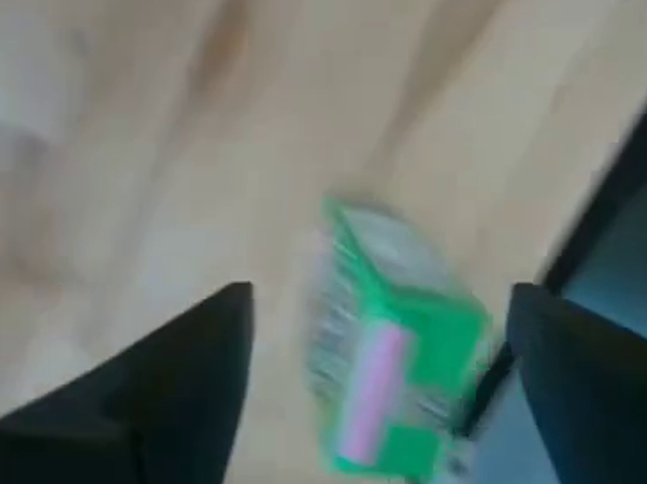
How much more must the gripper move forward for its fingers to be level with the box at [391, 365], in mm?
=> The box at [391, 365] is 69 mm ahead.
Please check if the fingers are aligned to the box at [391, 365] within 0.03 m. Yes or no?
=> no
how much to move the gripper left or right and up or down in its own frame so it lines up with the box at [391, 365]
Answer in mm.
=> The gripper should go 8 mm to the right and 60 mm down.
